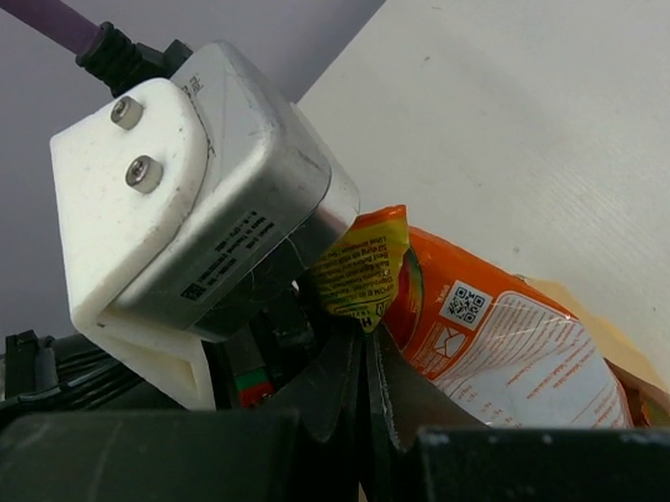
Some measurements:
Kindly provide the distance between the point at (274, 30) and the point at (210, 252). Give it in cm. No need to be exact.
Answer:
~43 cm
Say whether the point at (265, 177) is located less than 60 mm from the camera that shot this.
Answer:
no
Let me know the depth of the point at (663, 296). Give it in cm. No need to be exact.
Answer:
~31 cm
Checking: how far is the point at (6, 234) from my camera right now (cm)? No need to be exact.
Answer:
~47 cm
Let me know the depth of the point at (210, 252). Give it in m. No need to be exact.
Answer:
~0.09 m
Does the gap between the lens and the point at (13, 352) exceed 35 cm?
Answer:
no
